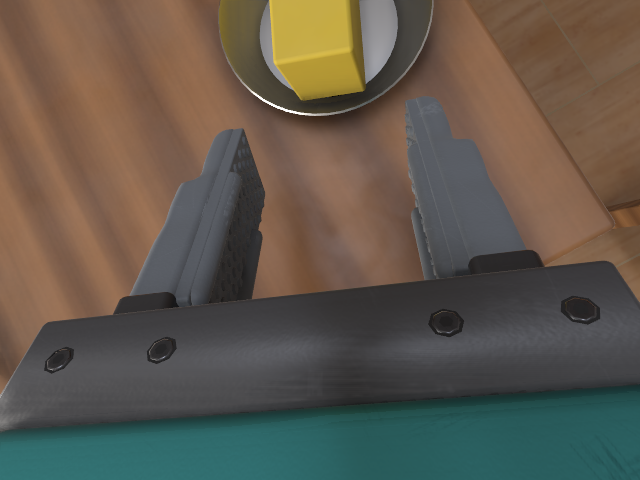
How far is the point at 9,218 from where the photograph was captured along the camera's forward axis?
10.45 inches

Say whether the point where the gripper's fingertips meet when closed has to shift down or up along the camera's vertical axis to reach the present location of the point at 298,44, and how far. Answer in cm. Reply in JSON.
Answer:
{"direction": "up", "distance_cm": 4.9}

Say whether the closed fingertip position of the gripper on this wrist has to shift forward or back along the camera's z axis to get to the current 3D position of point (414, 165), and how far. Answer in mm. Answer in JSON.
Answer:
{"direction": "back", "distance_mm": 39}

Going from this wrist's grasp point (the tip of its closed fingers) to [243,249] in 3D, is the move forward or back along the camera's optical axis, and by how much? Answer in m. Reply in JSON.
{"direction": "back", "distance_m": 0.022}

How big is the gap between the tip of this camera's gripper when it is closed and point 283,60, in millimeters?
54

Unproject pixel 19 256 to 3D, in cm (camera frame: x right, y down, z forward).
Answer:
(-18.3, 1.0, 26.3)

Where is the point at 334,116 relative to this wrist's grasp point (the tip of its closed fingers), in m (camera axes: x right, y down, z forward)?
(0.005, -0.037, 0.088)

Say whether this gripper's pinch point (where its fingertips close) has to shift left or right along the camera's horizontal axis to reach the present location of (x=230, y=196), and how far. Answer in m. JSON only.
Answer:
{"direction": "left", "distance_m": 0.027}

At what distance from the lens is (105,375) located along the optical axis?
0.066 m

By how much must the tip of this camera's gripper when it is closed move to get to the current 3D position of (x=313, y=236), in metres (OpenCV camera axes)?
(-0.007, 0.029, 0.087)

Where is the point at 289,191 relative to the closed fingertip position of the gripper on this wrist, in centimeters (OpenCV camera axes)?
(-2.0, 0.4, 9.0)

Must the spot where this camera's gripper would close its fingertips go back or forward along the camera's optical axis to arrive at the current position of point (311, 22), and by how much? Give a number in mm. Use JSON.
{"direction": "forward", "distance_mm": 26}

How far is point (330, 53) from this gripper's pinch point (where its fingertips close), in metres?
0.050

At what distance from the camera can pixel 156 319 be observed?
72 millimetres

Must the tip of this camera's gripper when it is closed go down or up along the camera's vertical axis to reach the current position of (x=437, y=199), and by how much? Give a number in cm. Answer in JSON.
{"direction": "down", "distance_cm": 2.2}

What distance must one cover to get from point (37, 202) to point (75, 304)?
67mm

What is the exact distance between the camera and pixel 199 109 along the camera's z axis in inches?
9.84

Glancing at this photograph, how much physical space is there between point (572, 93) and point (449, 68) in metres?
0.723

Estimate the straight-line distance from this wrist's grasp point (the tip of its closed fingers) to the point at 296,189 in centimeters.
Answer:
9.1

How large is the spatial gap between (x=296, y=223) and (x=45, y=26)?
201mm
